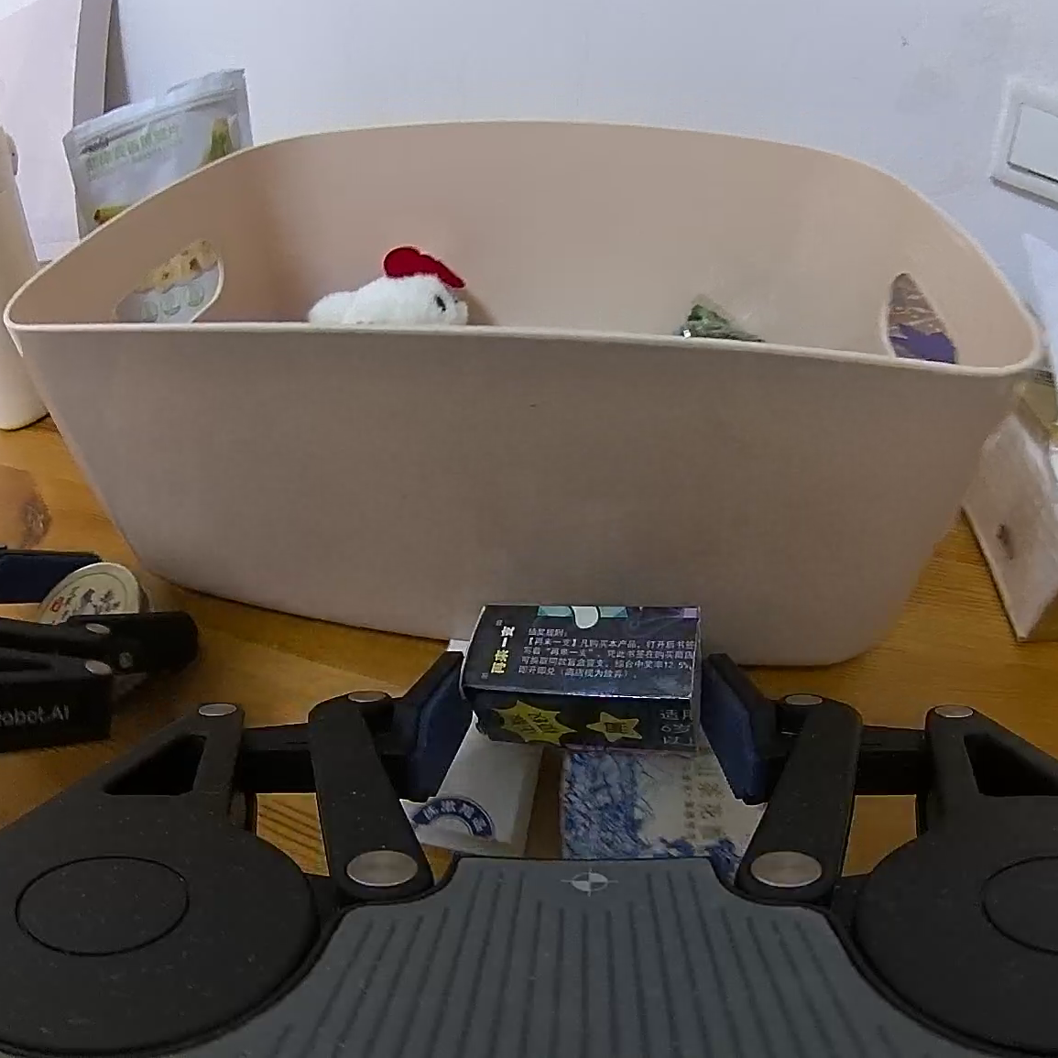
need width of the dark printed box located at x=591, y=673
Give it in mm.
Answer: roughly 27mm
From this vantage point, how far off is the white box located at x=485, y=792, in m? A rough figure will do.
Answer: roughly 0.16m
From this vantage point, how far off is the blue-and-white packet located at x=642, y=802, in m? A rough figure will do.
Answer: roughly 0.15m
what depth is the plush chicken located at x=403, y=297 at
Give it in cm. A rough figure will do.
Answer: roughly 28cm
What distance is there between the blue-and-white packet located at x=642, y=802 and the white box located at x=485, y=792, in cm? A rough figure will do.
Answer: roughly 4cm
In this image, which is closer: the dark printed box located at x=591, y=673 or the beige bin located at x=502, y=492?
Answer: the dark printed box
